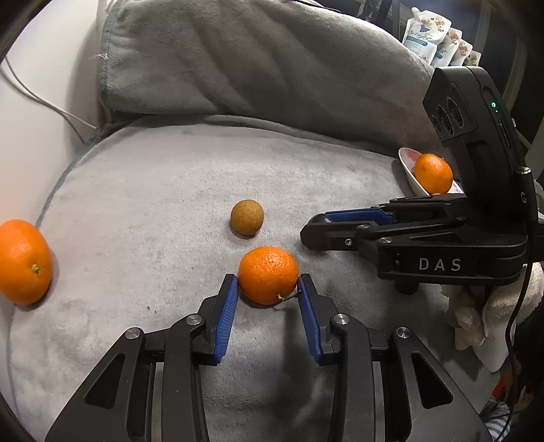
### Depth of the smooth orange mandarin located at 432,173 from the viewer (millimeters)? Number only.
230

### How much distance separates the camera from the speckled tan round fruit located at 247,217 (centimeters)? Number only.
14.6

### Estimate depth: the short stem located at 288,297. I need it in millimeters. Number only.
120

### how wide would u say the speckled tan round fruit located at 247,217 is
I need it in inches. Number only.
1.0

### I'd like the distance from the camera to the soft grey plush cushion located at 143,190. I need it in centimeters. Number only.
16.1

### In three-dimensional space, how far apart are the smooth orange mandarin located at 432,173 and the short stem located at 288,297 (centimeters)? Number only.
28.2

